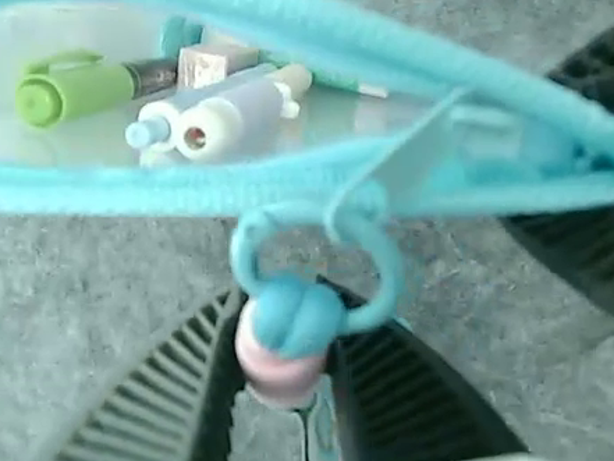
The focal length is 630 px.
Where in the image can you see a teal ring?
[393, 269]

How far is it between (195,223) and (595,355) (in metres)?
0.14

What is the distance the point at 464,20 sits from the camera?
226 mm

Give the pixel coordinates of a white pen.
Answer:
[223, 116]

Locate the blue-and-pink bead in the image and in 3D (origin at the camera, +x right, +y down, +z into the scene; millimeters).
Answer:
(288, 318), at (-3, 15, 106)

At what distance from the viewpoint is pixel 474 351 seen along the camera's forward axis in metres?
0.20

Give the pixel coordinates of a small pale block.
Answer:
(212, 64)

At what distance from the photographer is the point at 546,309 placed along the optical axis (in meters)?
0.21

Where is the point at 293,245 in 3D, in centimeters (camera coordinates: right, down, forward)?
(-0.5, 0.5, 21.2)

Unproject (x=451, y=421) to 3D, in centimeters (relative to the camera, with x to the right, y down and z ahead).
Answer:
(2.0, 2.6, 8.7)

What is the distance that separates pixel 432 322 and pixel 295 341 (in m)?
0.11

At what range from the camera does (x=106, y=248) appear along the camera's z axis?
0.706ft

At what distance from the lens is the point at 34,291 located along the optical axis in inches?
8.43

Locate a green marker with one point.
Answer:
(78, 94)

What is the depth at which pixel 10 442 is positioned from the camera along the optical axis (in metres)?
0.21

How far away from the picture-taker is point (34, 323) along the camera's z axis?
0.21 meters

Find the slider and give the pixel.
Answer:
(358, 206)

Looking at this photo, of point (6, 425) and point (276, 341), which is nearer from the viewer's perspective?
point (276, 341)

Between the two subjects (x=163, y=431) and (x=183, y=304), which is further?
(x=183, y=304)

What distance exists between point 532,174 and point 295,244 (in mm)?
123

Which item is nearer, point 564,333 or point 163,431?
point 163,431

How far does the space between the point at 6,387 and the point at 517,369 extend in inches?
6.47

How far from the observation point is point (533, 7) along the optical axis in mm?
227
